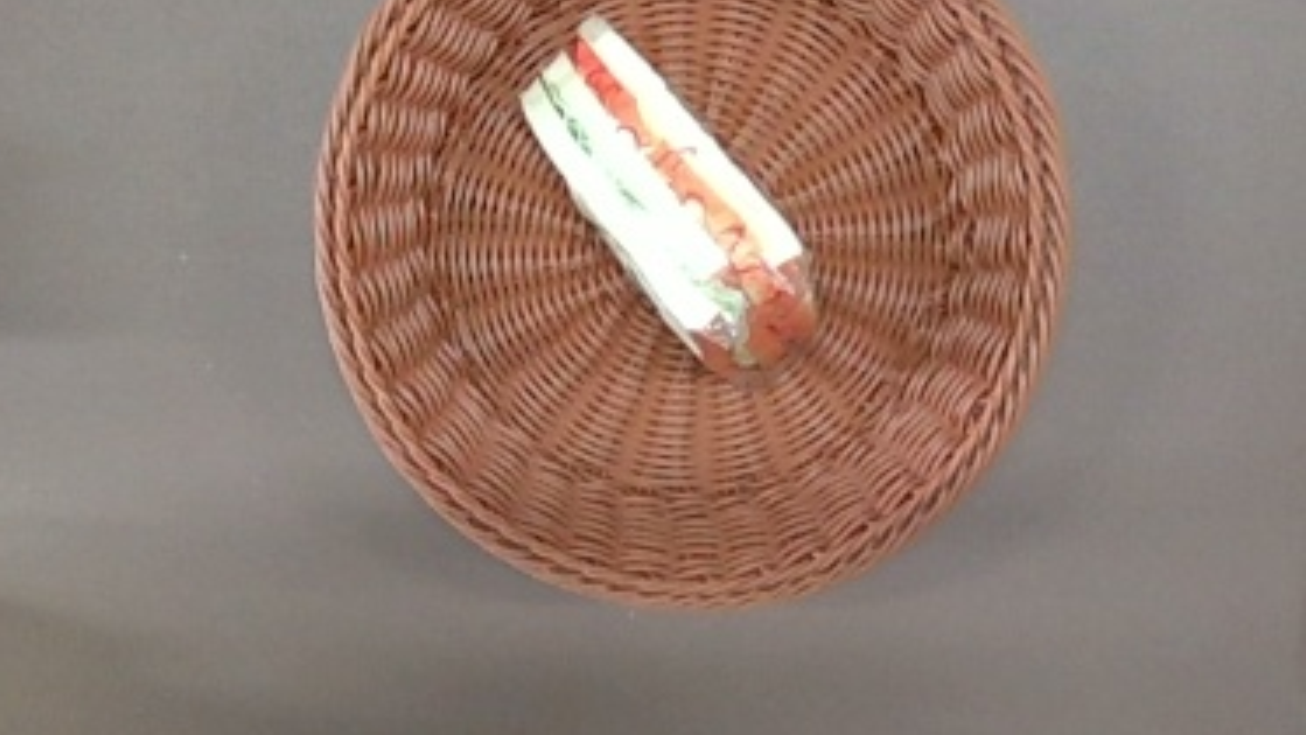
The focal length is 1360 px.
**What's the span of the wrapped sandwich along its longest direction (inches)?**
About 5.9 inches.

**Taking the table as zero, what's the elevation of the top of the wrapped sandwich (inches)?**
About 4.7 inches.

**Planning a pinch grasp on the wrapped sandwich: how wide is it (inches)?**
About 2.0 inches.

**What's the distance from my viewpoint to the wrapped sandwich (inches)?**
About 18.6 inches.

